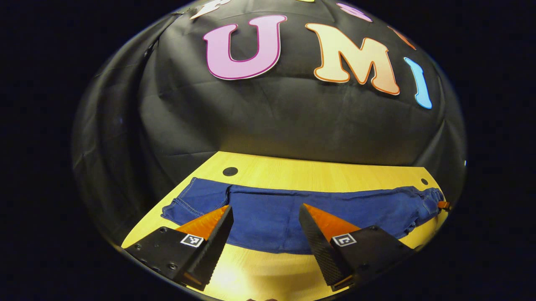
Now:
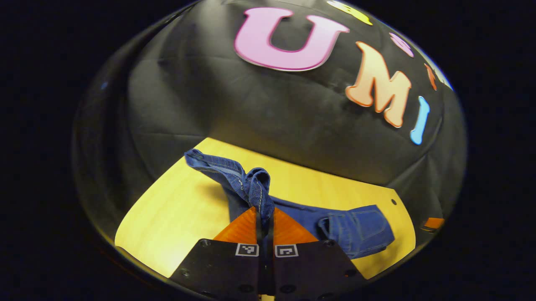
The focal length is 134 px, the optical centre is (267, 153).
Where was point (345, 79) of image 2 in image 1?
[310, 64]
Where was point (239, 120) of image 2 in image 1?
[236, 130]
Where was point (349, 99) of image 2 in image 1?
[322, 80]
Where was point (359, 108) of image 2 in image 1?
[339, 85]
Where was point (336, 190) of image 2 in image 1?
[347, 179]
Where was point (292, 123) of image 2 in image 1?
[279, 120]
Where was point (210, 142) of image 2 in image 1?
[219, 155]
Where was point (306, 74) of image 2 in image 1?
[272, 73]
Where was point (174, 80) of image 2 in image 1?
[177, 109]
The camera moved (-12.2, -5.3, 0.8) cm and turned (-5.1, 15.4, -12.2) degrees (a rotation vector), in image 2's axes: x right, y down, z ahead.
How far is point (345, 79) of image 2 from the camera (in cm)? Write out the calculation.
Same point in image 1: (310, 64)
Lens distortion: too large to triangulate
Depth by eye: about 29.1 cm
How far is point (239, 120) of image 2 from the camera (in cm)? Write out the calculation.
Same point in image 1: (236, 130)
Lens distortion: too large to triangulate
Depth by eye: about 43.2 cm
